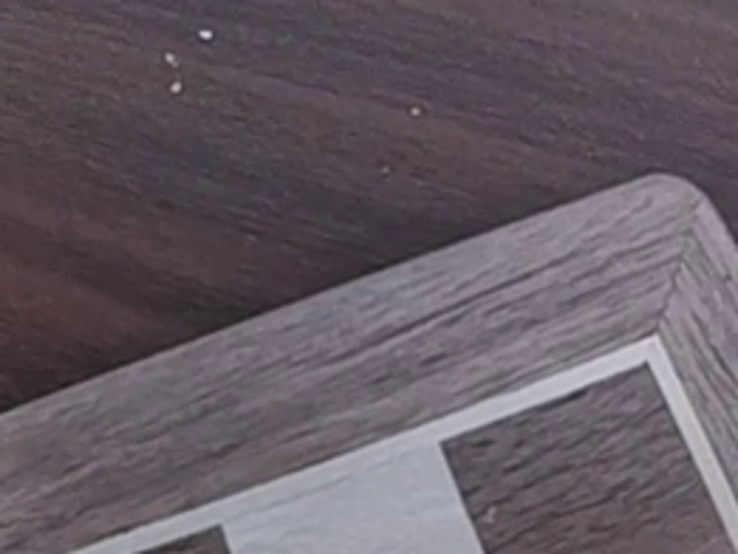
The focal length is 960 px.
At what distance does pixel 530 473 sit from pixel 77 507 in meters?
0.061

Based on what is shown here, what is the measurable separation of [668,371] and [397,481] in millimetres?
40

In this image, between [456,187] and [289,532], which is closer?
[289,532]

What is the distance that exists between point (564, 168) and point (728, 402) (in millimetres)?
59

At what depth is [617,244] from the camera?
0.440ft

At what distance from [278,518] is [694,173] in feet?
0.317

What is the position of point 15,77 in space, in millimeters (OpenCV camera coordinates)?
(-72, -41, 185)

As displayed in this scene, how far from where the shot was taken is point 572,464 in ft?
0.400

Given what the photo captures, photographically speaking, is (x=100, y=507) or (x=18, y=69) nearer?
(x=100, y=507)

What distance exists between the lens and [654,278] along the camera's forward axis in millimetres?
132

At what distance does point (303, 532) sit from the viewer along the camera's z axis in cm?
12.1

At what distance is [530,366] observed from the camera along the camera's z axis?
0.419 feet

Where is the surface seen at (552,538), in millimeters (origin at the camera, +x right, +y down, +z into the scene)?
(23, 33, 118)

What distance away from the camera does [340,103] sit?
0.578ft

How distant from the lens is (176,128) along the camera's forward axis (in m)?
0.176

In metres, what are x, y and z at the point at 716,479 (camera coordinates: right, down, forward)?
(0.046, 0.027, 0.119)

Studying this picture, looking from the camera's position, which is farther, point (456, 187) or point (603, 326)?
point (456, 187)

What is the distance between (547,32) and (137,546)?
12.1 centimetres

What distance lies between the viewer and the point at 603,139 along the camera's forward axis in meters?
0.170

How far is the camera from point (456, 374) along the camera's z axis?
0.420 ft
